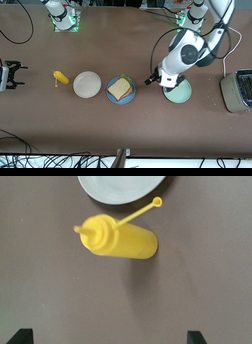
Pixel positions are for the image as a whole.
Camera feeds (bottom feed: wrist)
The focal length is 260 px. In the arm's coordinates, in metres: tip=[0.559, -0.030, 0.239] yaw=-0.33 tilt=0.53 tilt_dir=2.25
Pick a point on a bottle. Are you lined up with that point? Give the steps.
Bottle: pixel (118, 240)
Going straight down, the gripper lands at: (195, 305)
Error right in the image ≈ -0.054 m
Error up in the image ≈ 0.080 m
Image right, in the arm's axes = (cos(yaw), sin(yaw)) = (cos(-0.33), sin(-0.33)) = (0.946, -0.324)
Image up, in the arm's axes = (-sin(yaw), cos(yaw)) = (0.324, 0.946)
Move = error right × image right + error up × image up = -0.054 × (0.946, -0.324) + 0.080 × (0.324, 0.946) = (-0.025, 0.093) m
Target = tip + move = (0.559, -0.030) + (-0.025, 0.093) = (0.534, 0.063) m
Length of the move = √((-0.025)² + 0.093²) = 0.096 m
Lined up (within 0.02 m)? 0.096 ≥ 0.02, so no
